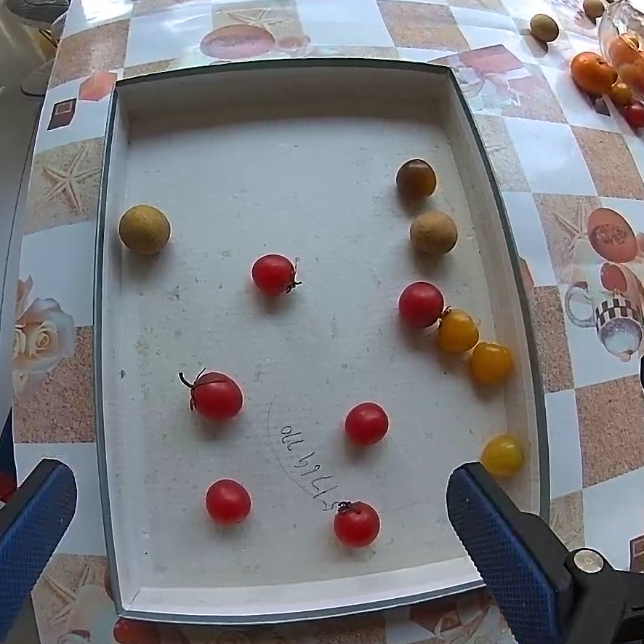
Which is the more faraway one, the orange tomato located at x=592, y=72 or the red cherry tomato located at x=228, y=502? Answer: The orange tomato
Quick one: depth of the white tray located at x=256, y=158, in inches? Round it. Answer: 10 inches
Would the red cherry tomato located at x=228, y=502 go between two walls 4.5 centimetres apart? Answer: Yes
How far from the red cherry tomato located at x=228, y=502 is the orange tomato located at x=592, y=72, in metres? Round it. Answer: 0.41 metres
